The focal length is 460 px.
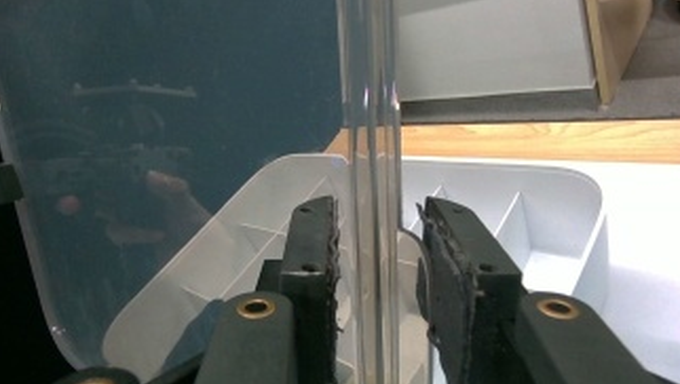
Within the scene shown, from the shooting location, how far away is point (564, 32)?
1321 mm

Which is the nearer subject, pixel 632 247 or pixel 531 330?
pixel 531 330

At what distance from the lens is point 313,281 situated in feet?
0.243

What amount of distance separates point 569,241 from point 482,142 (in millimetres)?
214

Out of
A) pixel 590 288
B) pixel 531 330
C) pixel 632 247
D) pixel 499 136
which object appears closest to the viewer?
pixel 531 330

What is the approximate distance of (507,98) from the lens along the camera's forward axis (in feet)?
5.144

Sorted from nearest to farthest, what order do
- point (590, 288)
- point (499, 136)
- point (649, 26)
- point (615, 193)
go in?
point (590, 288), point (615, 193), point (499, 136), point (649, 26)

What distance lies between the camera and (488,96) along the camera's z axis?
5.264 ft

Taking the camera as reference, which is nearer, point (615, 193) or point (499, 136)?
point (615, 193)

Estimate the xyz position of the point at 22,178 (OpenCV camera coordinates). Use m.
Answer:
(-0.206, -0.009, 0.296)

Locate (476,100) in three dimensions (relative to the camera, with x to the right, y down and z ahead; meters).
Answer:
(0.483, -0.325, 1.640)

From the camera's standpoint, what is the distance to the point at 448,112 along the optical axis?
1.737 meters

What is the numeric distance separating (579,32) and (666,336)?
4.164ft

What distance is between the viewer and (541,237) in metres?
0.317

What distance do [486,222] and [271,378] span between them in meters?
0.310

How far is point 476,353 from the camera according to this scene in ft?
0.251

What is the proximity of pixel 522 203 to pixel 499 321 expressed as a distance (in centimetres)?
25.3

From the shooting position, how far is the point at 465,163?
32.3 cm

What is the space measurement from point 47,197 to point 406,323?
280mm

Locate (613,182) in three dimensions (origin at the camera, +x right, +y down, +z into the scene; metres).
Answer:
(0.210, -0.007, 0.352)

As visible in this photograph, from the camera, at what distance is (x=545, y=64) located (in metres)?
1.418

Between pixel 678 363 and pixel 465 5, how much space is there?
136.4 cm
